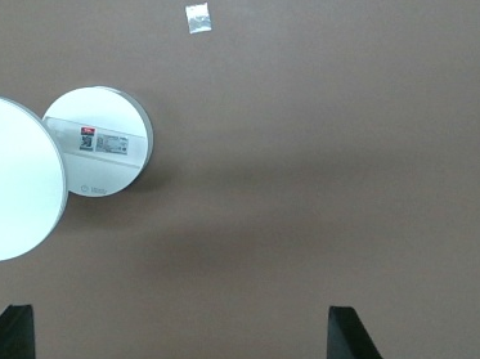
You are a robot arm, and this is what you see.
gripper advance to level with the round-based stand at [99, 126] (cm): 37
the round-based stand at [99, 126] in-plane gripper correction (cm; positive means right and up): [-11, 3]
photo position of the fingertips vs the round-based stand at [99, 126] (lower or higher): lower
